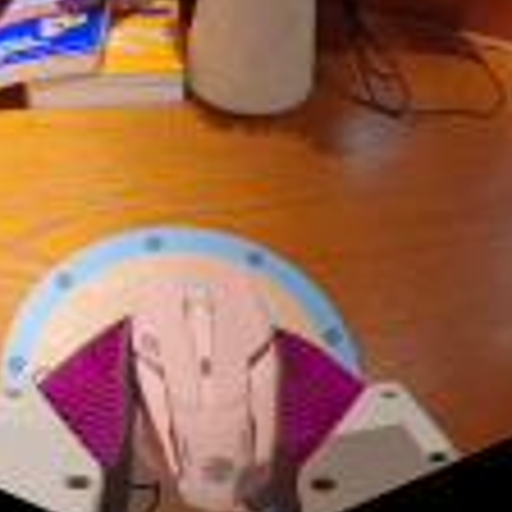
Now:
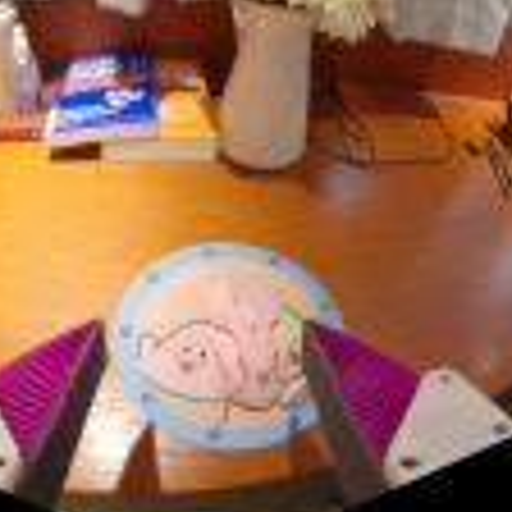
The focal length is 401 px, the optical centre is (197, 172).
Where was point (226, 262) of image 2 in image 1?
[178, 259]
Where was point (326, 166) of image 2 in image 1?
[343, 114]
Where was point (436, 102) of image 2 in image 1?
[478, 45]
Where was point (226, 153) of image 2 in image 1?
[197, 92]
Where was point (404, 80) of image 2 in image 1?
[438, 15]
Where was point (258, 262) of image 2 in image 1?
[230, 260]
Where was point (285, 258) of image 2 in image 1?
[273, 253]
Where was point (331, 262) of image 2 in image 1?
[346, 261]
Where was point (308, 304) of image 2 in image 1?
[305, 329]
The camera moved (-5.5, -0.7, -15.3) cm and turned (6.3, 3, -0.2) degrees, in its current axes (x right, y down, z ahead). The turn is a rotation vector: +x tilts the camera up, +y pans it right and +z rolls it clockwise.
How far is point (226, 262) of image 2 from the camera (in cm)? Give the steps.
Same point in image 1: (178, 259)
Lens distortion: small
Without the rotation = (178, 259) rotated by (-6.3, -3, 0.2) degrees = (156, 307)
Shift in x = 156 − 226 = -70 px
Pixels from centre = 156 − 197 = -41 px
Depth = (focal length × move right − pixels from centre × move ahead) ÷ shift = (401 × (-5.5) − (-41) × (-15.3)) ÷ (-70) = (-2205.5 − 627.3) ÷ (-70) = -2832.8 ÷ (-70) = 40.5 cm
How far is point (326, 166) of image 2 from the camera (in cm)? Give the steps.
Same point in image 1: (343, 114)
Lens distortion: too large to triangulate
Depth ≈ 53.6 cm
